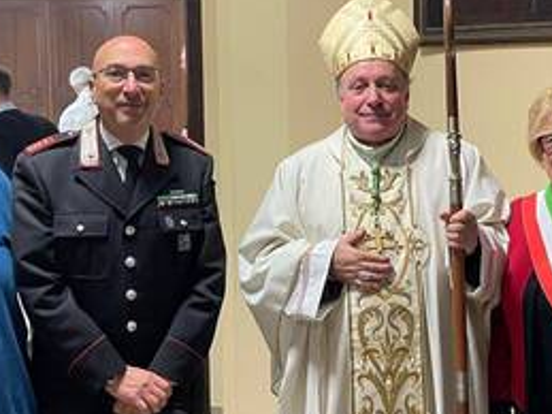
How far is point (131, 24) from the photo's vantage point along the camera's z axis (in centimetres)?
824

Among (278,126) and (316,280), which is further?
(278,126)

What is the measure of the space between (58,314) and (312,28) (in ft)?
5.61

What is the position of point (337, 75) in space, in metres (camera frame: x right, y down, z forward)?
(0.13, -0.27, 2.20)

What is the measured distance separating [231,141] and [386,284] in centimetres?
150

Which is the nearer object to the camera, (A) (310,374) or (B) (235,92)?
(A) (310,374)

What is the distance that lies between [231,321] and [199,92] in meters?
0.91

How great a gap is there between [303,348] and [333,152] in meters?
0.41

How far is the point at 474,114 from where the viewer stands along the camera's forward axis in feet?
10.8

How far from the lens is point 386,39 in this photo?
83.4 inches

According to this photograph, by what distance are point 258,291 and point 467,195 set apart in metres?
0.46

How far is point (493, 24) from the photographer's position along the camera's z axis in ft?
10.4

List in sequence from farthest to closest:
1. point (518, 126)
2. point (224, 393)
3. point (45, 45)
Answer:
point (45, 45) > point (224, 393) > point (518, 126)

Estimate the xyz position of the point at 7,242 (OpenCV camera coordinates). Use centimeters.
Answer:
(-51, 7, 206)

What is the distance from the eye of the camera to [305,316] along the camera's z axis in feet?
6.95

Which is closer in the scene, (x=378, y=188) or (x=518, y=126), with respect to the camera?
(x=378, y=188)

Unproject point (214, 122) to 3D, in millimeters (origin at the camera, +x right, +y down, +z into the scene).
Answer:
(-234, -320, 4071)

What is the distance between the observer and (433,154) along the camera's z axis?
218cm

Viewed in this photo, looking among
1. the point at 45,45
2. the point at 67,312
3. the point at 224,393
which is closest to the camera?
the point at 67,312

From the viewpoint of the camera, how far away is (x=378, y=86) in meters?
2.11

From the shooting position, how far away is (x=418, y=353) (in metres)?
2.16

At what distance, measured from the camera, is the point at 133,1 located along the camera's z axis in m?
8.19

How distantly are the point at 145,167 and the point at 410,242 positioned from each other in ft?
1.80
